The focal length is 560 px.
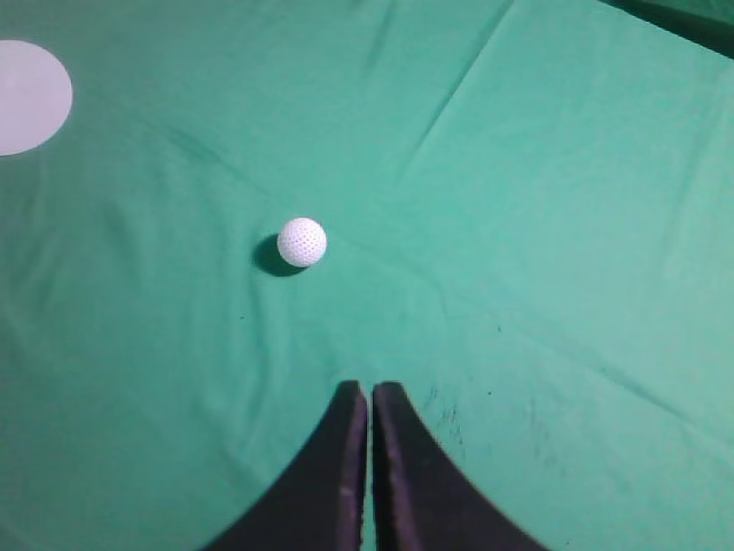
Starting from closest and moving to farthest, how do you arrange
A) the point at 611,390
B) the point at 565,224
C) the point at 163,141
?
the point at 611,390
the point at 565,224
the point at 163,141

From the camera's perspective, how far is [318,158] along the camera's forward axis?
527 millimetres

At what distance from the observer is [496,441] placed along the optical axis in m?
0.429

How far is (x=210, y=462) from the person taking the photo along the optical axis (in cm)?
42.3

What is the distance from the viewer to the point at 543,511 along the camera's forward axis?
41.0 centimetres

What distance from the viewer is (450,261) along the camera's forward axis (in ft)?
1.598

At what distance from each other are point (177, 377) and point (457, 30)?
43.1 centimetres

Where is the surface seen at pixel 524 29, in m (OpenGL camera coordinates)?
(0.160, 0.234, -0.587)

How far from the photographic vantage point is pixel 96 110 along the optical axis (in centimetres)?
55.0

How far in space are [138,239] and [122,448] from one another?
175 millimetres

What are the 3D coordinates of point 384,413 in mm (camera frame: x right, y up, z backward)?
(3, -28, -99)

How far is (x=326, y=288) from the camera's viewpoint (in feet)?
1.564

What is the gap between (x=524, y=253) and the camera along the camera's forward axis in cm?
49.1

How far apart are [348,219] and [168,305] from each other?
0.555ft

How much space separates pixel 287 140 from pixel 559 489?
0.374m

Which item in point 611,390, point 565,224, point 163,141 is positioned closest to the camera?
point 611,390

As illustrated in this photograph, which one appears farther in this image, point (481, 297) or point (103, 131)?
point (103, 131)

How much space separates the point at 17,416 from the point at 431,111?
1.429 ft

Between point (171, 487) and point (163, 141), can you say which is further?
point (163, 141)

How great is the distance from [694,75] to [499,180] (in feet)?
0.777

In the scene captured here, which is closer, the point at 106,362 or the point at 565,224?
the point at 106,362

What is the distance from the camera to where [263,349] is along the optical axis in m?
0.457

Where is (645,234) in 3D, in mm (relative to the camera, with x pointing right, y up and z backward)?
(242, 18, -498)
